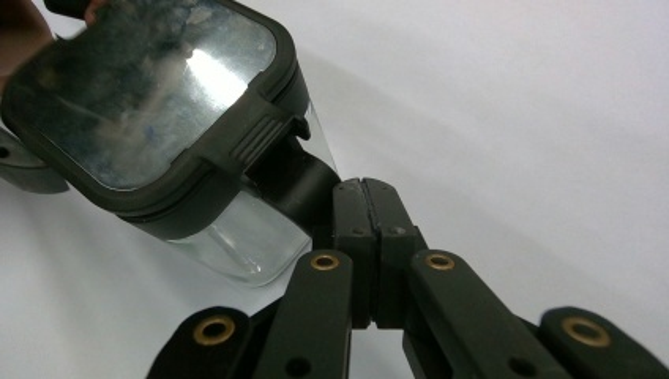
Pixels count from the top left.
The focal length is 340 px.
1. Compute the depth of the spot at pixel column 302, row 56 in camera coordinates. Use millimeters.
around 237 millimeters
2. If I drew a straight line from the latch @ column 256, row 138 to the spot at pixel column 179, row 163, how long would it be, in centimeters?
around 2.1 centimeters
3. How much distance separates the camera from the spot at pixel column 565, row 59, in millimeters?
around 189 millimeters
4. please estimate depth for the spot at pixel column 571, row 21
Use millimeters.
around 201 millimeters
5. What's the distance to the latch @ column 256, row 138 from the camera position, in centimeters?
around 8.9 centimeters
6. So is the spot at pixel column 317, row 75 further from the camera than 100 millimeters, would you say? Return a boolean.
true
